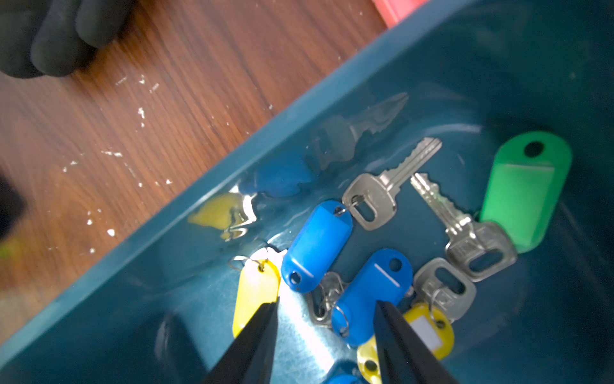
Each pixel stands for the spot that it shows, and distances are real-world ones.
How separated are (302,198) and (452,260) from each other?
0.077m

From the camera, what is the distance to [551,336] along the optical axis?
0.318 feet

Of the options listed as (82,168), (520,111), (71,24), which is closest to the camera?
(520,111)

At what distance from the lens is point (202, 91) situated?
13.0cm

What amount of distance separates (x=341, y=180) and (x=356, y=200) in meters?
0.012

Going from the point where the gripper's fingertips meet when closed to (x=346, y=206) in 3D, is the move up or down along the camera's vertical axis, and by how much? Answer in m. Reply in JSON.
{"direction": "up", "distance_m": 0.044}

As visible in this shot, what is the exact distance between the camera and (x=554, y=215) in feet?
0.314

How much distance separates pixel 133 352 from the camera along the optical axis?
4.38 inches

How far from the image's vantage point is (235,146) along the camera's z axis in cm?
12.6

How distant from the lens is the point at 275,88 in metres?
0.123

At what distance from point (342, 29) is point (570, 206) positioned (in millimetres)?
132

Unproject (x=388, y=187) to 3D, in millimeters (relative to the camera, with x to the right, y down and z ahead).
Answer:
(35, -3, 107)

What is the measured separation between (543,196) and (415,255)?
0.055 metres

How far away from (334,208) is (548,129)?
89mm

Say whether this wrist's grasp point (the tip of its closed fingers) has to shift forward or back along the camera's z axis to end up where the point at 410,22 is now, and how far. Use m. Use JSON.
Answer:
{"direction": "back", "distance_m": 0.048}

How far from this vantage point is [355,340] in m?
0.100

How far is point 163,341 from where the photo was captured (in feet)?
0.402

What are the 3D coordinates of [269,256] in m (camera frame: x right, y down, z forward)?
(-0.026, 0.031, 0.114)

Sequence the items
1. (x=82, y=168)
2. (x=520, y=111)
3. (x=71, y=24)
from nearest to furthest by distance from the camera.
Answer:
(x=520, y=111) < (x=71, y=24) < (x=82, y=168)

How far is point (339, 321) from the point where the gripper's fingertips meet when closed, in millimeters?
12

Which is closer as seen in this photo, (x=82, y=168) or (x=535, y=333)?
(x=535, y=333)

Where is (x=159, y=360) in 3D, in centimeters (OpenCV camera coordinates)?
(-8.9, 8.8, 12.1)

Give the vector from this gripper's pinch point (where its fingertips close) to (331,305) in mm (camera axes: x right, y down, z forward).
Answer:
(7, 3, 14)

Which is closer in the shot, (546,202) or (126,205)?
(546,202)

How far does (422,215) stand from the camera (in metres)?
0.107

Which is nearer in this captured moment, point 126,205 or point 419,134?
point 419,134

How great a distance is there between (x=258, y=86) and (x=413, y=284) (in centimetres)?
12.9
